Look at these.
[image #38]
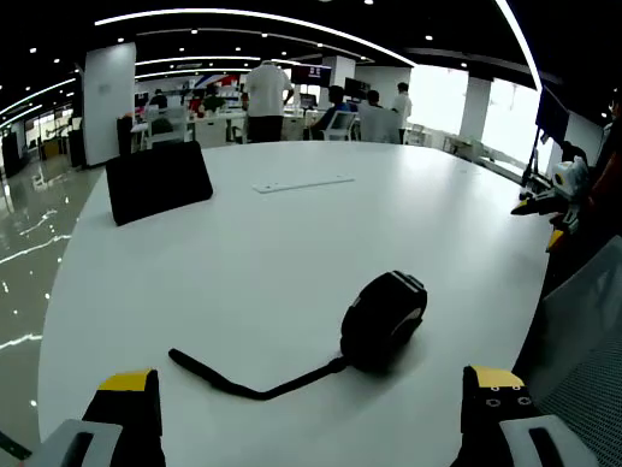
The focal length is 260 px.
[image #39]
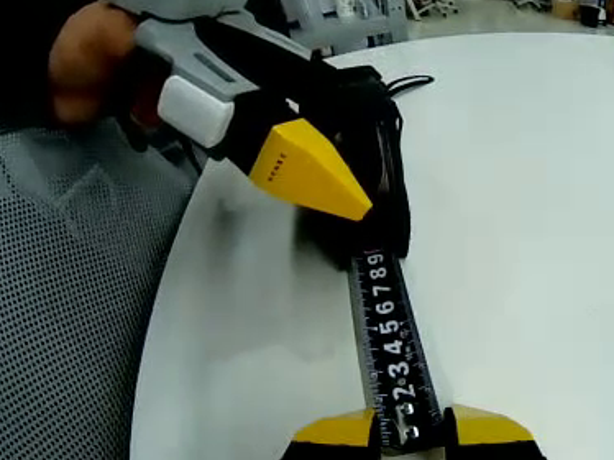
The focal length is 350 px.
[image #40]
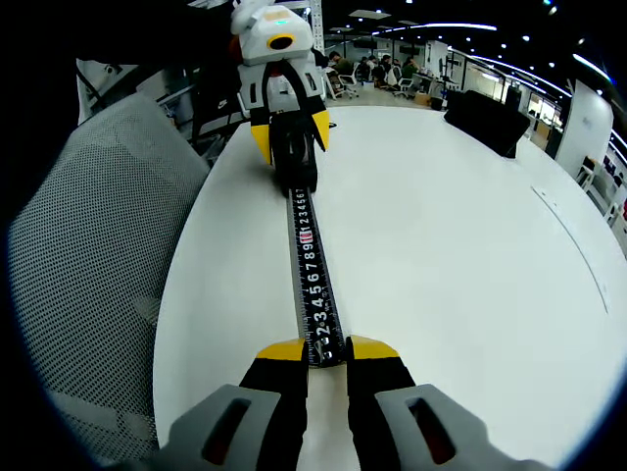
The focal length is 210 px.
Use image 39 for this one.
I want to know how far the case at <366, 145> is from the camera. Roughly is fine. Approximately 0.15 metres.
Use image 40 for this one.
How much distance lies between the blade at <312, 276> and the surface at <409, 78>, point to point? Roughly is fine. It comes to 5.22 metres.
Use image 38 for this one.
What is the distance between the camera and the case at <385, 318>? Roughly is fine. Estimated at 0.19 metres.
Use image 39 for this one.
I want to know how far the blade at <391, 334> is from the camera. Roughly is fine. I'd estimate 0.13 metres.
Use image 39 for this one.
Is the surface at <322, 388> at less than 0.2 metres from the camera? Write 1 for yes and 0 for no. 1
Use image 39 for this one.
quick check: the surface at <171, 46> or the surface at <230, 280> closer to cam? It looks like the surface at <171, 46> is nearer.
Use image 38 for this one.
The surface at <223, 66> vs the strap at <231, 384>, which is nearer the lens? The strap at <231, 384> sits closer.
